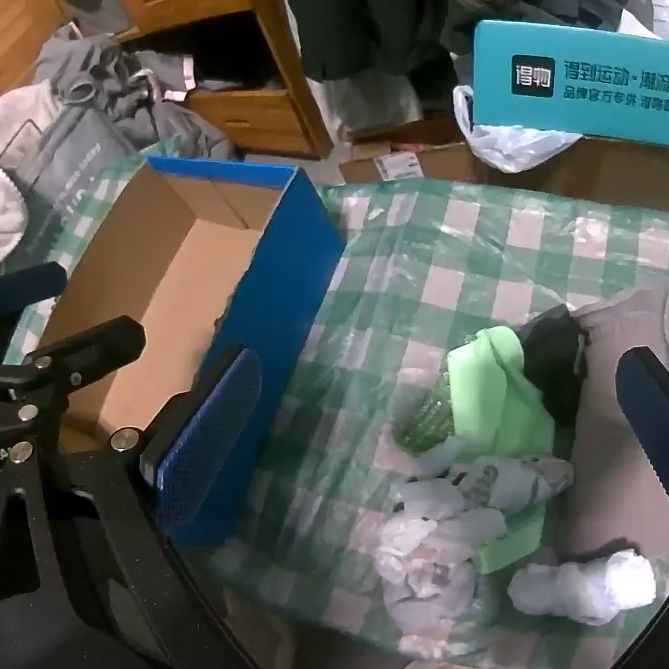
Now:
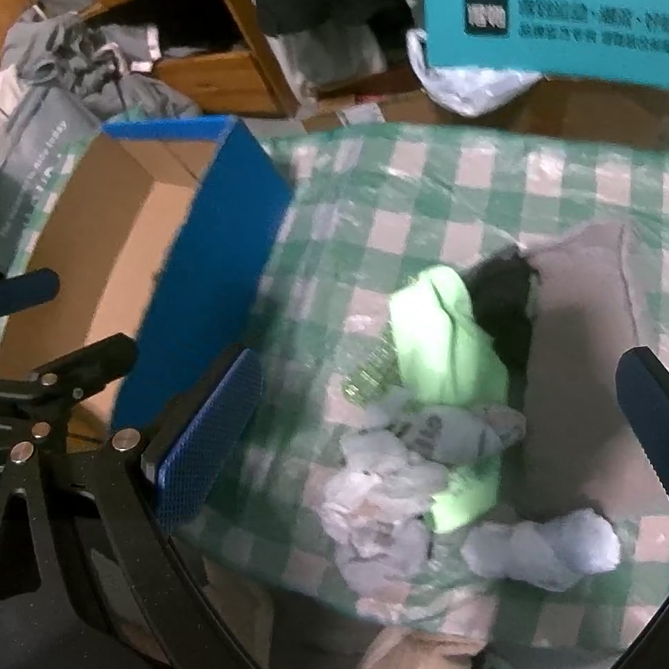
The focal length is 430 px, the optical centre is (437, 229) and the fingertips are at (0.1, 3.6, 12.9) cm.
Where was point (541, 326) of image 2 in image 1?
[589, 384]
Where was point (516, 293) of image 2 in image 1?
[567, 352]
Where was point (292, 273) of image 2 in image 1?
[344, 324]
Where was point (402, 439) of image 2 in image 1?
[458, 487]
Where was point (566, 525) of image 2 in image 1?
[607, 565]
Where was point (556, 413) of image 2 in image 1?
[599, 462]
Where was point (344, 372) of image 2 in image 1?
[396, 422]
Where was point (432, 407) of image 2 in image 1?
[486, 457]
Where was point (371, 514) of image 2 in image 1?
[428, 557]
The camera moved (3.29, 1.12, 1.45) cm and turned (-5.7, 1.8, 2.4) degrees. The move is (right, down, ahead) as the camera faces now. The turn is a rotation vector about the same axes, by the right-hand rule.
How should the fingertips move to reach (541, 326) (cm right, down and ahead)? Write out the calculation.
Match in image 1: (589, 384)
Lens distortion: too large to triangulate
Depth by eye ~ 26.3 cm
Right of the camera ~ 6.6 cm
Down from the camera ~ 6.2 cm
From the fingertips = (right, down, depth) - fingertips = (6.6, 6.2, 26.3) - (0.1, 3.6, 12.9) = (6.5, 2.6, 13.4) cm
If I closed now, would that point be between the fingertips? no
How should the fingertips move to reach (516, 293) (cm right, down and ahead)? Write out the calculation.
Match in image 1: (567, 352)
Lens distortion: too large to triangulate
Depth by eye ~ 28.2 cm
Right of the camera ~ 5.3 cm
Down from the camera ~ 4.3 cm
From the fingertips = (right, down, depth) - fingertips = (5.3, 4.3, 28.2) - (0.1, 3.6, 12.9) = (5.2, 0.7, 15.3) cm
If I closed now, would that point be between the fingertips? no
